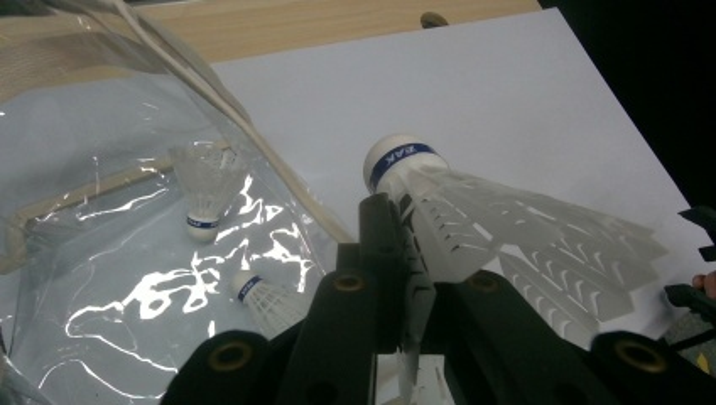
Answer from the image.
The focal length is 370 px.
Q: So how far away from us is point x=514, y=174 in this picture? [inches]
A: 18.5 in
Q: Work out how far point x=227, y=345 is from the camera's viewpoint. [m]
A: 0.060 m
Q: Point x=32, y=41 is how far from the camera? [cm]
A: 22.2 cm
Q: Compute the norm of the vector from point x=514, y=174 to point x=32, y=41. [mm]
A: 475 mm
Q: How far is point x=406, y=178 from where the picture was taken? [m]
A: 0.138 m
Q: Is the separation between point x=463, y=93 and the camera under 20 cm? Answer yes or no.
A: no
